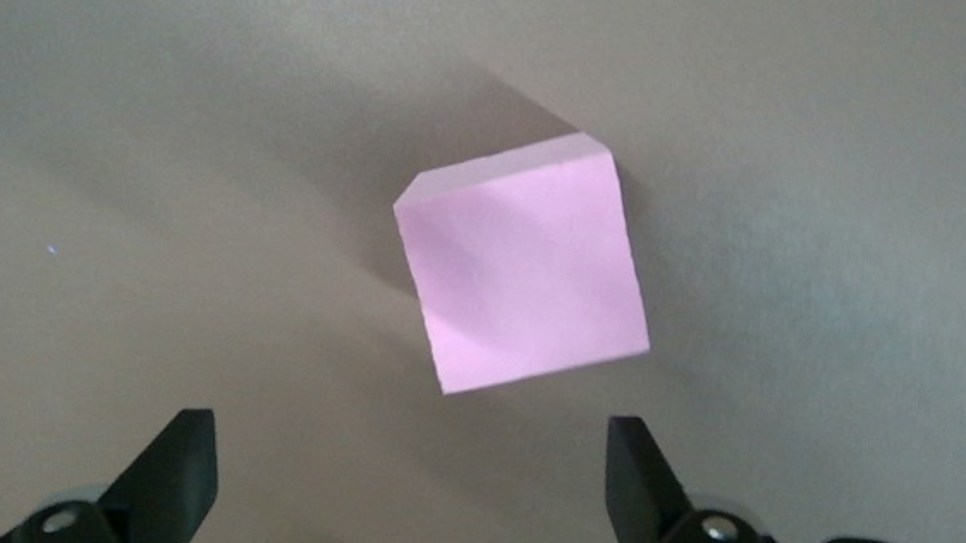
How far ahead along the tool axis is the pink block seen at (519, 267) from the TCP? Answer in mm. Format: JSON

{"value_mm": 27}

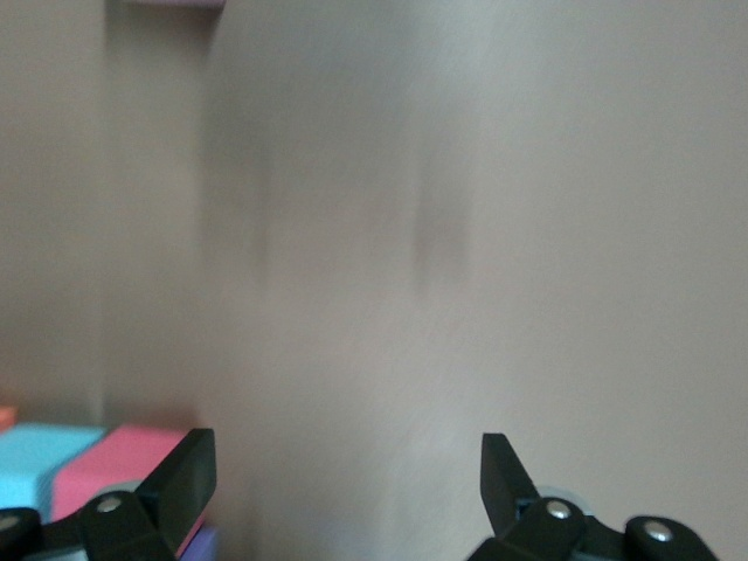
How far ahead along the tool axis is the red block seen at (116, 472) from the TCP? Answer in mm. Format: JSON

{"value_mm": 79}

